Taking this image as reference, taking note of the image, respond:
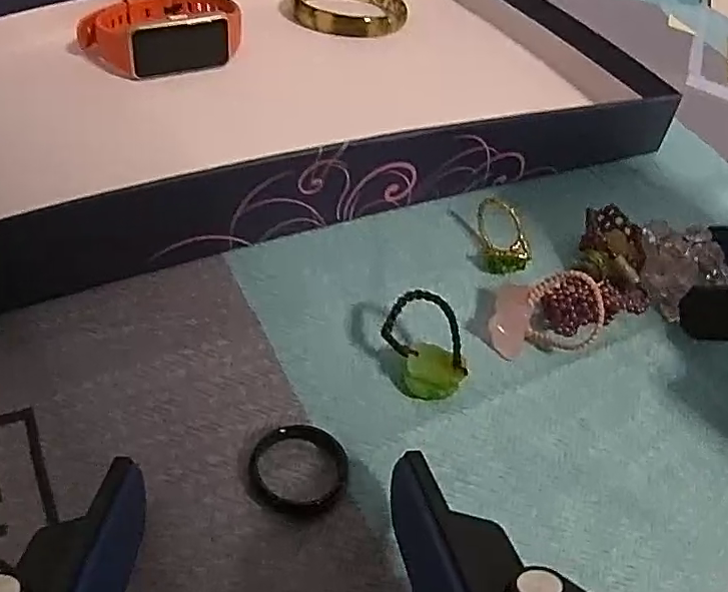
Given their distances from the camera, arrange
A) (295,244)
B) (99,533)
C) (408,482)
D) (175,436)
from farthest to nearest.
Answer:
(295,244)
(175,436)
(408,482)
(99,533)

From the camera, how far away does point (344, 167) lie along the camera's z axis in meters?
0.172

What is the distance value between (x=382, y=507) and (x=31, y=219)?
106 mm

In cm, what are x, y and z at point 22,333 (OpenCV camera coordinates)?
(-8.9, 1.0, 14.4)

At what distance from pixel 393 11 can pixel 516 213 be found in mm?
166

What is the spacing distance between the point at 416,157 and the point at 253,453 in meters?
0.100

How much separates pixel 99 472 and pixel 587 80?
0.909 ft

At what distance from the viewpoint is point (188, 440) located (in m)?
0.134

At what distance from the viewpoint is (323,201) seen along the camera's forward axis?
0.587ft

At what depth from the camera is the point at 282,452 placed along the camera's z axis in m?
0.136

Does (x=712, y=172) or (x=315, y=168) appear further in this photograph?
(x=712, y=172)

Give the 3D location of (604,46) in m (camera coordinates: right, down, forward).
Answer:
(0.121, -0.120, 0.268)

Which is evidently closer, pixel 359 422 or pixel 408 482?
pixel 408 482

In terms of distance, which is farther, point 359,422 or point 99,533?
point 359,422

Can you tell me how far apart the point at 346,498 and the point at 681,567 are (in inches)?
3.43

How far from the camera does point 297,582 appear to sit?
116mm

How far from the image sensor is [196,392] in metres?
0.143

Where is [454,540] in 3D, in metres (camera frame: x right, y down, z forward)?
(0.015, 0.038, 0.090)

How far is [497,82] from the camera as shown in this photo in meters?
0.274

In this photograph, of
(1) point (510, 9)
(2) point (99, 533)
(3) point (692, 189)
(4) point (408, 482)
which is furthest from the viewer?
(1) point (510, 9)

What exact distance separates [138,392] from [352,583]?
0.068 metres

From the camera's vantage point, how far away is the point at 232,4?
252 mm

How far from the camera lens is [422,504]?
0.101 metres
